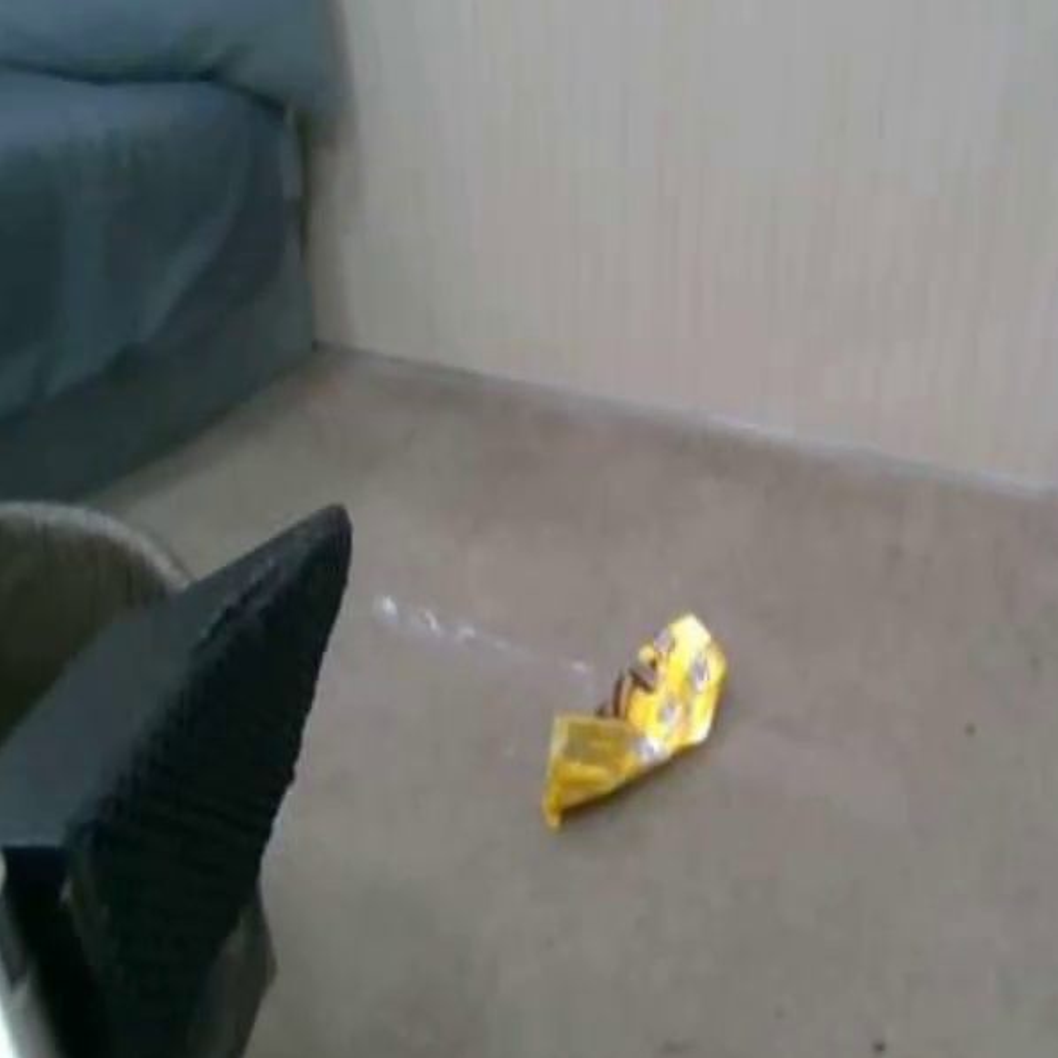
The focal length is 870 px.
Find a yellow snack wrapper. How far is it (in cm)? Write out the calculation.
Location: (663, 704)
Edge pixels: (543, 798), (722, 653)
Apparent size = √((722 - 543)² + (798 - 653)²) = 230 px
Real size ≈ 18.8 cm
Distance from the camera = focal length · real size / apparent size = 870 · 18.8 / 230 = 71.1 cm
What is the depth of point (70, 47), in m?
1.01
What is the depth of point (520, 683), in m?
0.76
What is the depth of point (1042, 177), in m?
0.92
